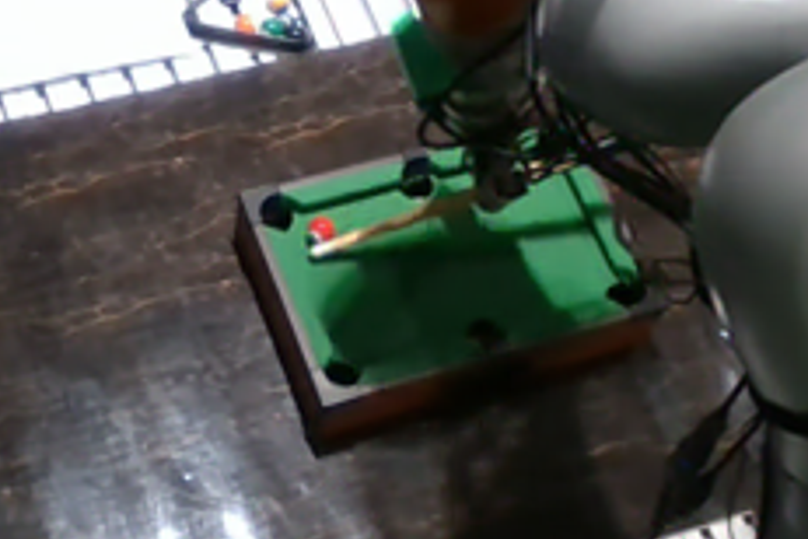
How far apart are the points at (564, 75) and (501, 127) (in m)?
0.319
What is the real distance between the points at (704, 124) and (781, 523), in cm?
23.9
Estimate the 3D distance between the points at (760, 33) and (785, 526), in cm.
28.6
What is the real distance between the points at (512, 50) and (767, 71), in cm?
31.1
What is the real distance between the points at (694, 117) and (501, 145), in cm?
40.1
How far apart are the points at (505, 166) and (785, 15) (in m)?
0.468
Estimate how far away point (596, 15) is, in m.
0.931
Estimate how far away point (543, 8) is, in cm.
97.7
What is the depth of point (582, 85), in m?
0.962
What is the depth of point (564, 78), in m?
0.978
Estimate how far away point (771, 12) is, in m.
0.883
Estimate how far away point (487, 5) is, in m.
1.104
